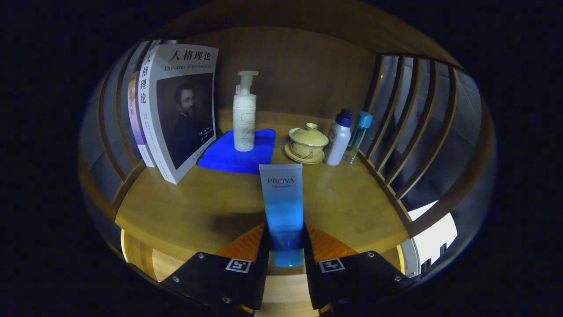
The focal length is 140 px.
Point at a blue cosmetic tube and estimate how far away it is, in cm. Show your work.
Position in the image: (282, 207)
Endpoints: (265, 216), (303, 215)
Size in pixels = √((303 − 265)² + (216 − 215)²) = 38 px
Physical size ≈ 3.1 cm
Depth = focal length × physical size ÷ size in pixels = 140 × 3.1 ÷ 38 = 11.4 cm
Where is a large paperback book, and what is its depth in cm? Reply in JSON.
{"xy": [178, 110], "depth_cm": 15.9}
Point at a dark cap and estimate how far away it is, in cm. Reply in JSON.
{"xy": [344, 119], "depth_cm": 23.9}
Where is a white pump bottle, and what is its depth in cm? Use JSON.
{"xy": [244, 116], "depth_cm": 23.4}
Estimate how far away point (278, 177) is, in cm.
10.4
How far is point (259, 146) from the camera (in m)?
0.299
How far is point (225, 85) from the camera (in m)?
0.273
